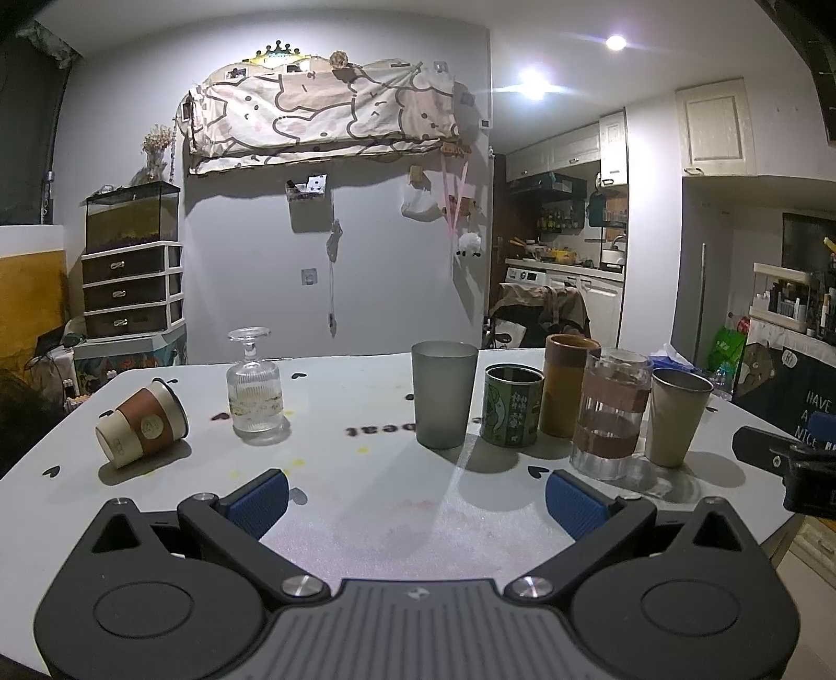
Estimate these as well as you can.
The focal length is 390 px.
Suppose I rotate this shot 90° counterclockwise to make it portrait. Will the brown-sleeved cream paper cup at (141, 422) sit higher or lower in the frame than the smooth beige metal cup at (676, 416)? Return JSON. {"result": "lower"}
Once the image is turned upside down by a half-turn rotation, is the smooth beige metal cup at (676, 416) on the right or left of the frosted grey tumbler? Return JSON. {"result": "left"}
From the camera's view, can you rule out the frosted grey tumbler being to the left of the brown-sleeved cream paper cup at (141, 422)? Return JSON. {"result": "yes"}
